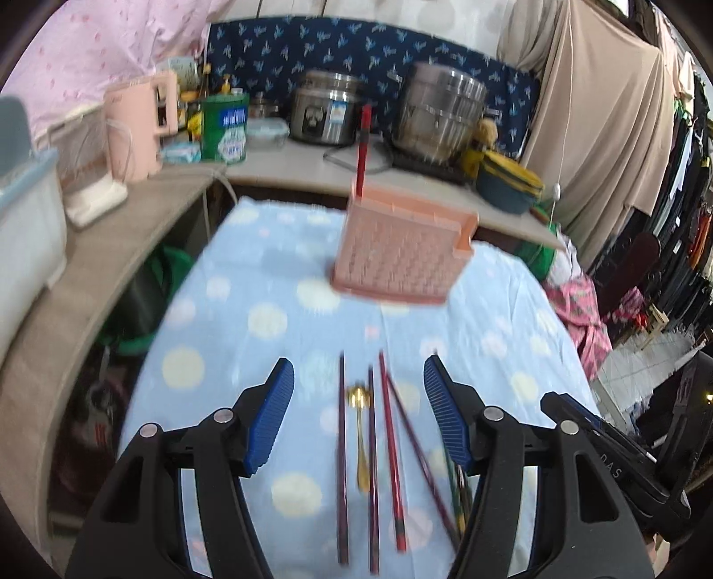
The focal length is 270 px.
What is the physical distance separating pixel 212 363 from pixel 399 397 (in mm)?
213

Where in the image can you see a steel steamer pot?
(439, 115)

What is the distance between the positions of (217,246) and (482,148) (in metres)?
0.956

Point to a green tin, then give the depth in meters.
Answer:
(225, 127), 0.521 meters

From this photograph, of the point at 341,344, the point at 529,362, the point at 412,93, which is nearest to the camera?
the point at 341,344

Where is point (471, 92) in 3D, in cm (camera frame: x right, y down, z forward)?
(33.4, -57.5, 60.0)

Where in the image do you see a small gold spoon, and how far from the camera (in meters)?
(361,427), 0.259 meters

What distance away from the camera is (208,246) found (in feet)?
1.322

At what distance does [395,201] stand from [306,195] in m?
0.355

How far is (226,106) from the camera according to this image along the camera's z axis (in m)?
0.485

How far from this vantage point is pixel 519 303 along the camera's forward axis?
0.479m

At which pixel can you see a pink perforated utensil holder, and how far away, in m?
[401,253], 0.342 m

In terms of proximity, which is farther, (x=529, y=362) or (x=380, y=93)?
(x=380, y=93)

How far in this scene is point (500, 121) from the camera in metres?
0.892

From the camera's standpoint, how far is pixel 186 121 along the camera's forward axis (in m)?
0.650

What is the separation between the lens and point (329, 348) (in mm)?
318

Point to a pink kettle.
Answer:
(133, 125)

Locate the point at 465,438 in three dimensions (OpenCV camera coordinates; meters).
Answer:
(0.032, 0.044, 0.068)

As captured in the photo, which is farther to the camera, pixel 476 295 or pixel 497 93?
pixel 497 93

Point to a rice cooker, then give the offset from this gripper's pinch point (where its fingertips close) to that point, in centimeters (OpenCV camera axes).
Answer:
(327,111), offset (-9.1, -58.6, 58.8)

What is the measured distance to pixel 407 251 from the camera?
0.338 metres

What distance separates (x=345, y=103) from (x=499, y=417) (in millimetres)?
902

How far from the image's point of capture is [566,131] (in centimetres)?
76.4
